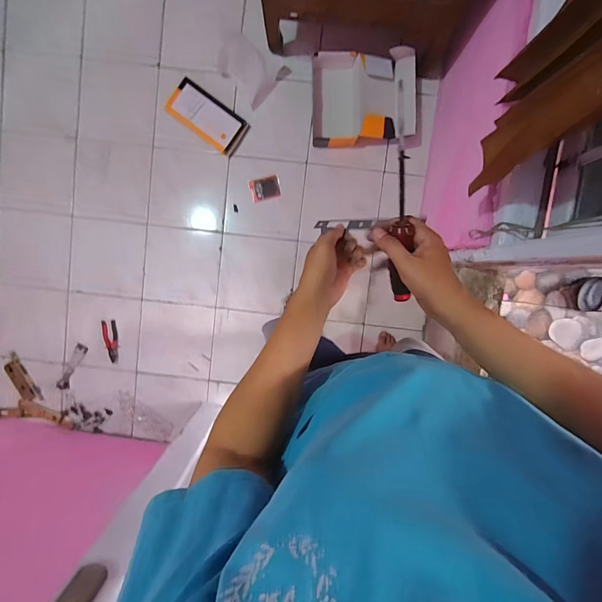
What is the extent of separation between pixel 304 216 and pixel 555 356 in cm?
110.2

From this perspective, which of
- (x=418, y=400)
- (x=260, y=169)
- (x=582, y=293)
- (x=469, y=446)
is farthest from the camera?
(x=260, y=169)

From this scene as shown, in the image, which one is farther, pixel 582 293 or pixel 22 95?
pixel 22 95

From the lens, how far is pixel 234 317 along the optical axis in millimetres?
1363

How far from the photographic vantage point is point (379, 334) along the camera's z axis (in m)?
1.356

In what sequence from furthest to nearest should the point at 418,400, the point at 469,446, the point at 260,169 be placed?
the point at 260,169, the point at 418,400, the point at 469,446

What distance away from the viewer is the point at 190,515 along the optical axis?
288mm

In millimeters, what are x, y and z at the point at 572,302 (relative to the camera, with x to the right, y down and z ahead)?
(806, 5, 1013)

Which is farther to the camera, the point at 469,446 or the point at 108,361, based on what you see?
the point at 108,361

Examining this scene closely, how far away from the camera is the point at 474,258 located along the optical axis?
928 mm

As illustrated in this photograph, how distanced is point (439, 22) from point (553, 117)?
830 mm

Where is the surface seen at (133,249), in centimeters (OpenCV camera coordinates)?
(-67.9, -20.7, 134.8)

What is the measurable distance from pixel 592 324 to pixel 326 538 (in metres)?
1.194

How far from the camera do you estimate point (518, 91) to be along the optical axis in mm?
710

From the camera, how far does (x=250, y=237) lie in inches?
52.67

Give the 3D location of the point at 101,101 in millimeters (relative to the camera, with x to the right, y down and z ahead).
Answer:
(-768, -765, 1277)

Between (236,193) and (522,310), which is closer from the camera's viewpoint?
(522,310)

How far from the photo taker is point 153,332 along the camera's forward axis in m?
1.384

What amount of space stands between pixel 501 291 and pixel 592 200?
0.349m

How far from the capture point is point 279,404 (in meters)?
0.412

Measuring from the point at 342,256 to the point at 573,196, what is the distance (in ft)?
2.107

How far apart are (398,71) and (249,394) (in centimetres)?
134.1

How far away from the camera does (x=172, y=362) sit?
1.399 m
